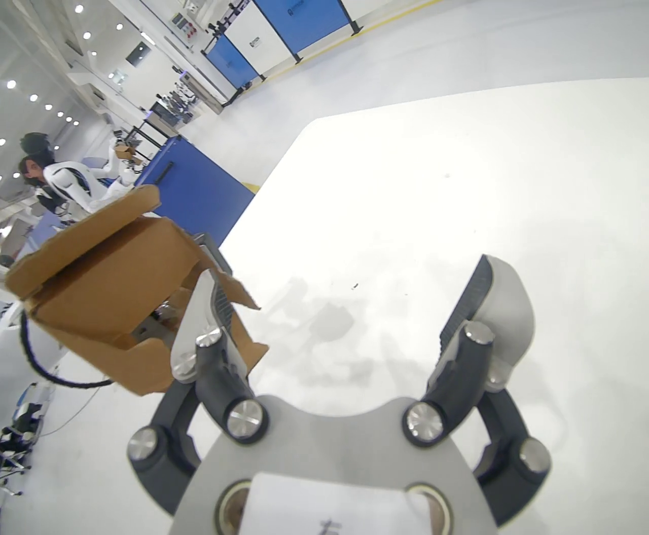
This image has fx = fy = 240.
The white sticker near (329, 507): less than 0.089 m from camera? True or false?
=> True.
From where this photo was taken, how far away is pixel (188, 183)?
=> Approx. 1.236 m.
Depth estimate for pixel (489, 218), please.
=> Approx. 0.286 m.
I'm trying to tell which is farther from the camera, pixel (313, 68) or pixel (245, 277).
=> Pixel (313, 68).
